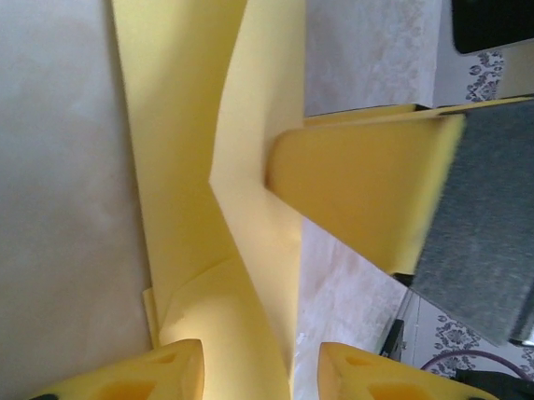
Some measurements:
how far should the hand go to the side and up or down to be in front of the paper located at (x=190, y=139)
Measure in millimetres.
16 mm left, 53 mm up
gripper pushed 30 mm where it points... still short of the paper located at (x=190, y=139)? Write 1 for yes and 0 for no.
0
